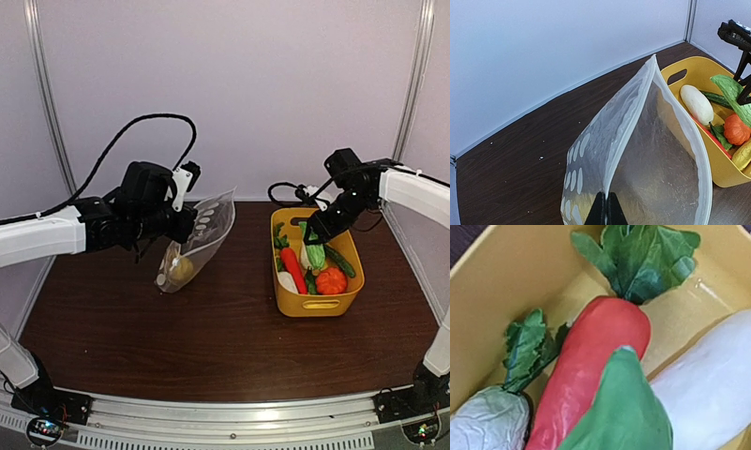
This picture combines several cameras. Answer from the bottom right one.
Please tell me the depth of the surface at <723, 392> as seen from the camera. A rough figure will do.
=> 7in
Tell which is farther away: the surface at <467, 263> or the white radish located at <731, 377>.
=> the white radish located at <731, 377>
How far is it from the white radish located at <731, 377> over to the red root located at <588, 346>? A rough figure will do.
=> 3in
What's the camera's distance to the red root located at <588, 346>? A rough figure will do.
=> 8in
